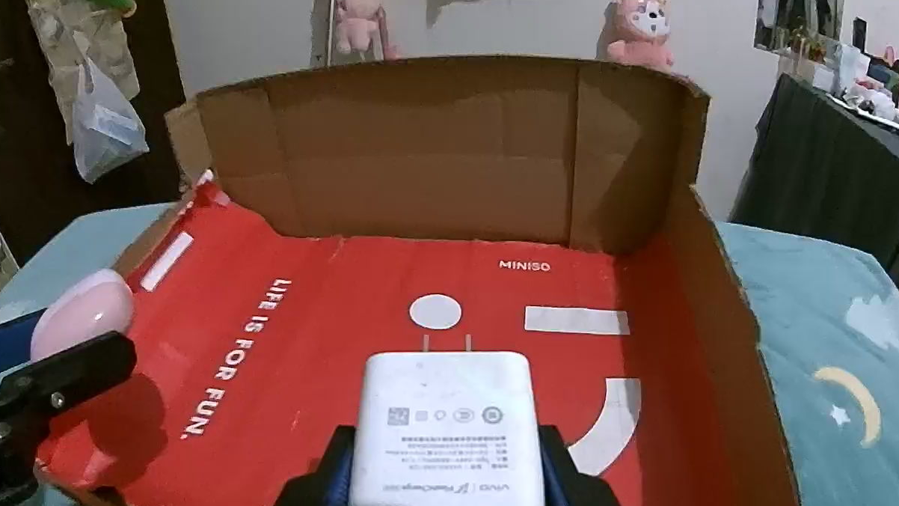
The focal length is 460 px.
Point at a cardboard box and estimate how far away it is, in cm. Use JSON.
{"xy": [545, 151], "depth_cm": 28.4}
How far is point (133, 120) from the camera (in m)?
0.908
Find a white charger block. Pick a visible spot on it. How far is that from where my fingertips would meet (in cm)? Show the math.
Where the fingertips would meet: pixel (448, 447), depth ≈ 12.9 cm
White charger block: pixel (445, 495), depth ≈ 9.4 cm
Forward = object depth - fingertip depth = 9.4 - 12.9 = -3.5 cm
Right of the fingertips ≈ -0.1 cm
Down from the fingertips ≈ 0.1 cm
Straight-line distance = √(forward² + right² + down²) = √((-3.5)² + (-0.1)² + 0.1²) = 3.5 cm
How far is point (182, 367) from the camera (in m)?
0.264
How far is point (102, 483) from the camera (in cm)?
19.4
